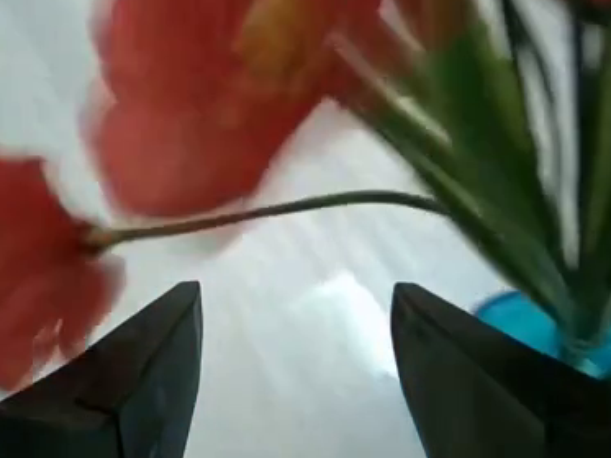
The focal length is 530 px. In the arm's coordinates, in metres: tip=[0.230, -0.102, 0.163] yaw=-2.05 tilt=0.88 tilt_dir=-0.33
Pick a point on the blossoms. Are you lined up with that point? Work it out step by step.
Blossoms: at (194, 100)
Where the gripper would land if it went straight down: (330, 425)
Error right in the image ~ -0.012 m
Error up in the image ~ 0.022 m
Image right, in the arm's axes = (cos(yaw), sin(yaw)) = (cos(-2.05), sin(-2.05)) = (-0.461, -0.887)
Image up, in the arm's axes = (-sin(yaw), cos(yaw)) = (0.887, -0.461)
Move = error right * image right + error up * image up = -0.012 * (-0.461, -0.887) + 0.022 * (0.887, -0.461) = (0.025, 0.001) m
New position = tip + move = (0.230, -0.102) + (0.025, 0.001) = (0.255, -0.101) m
Distance to move = sqrt(0.025**2 + 0.001**2) = 0.025 m
Lined up (within 0.02 m)? 0.025 >= 0.02, so no
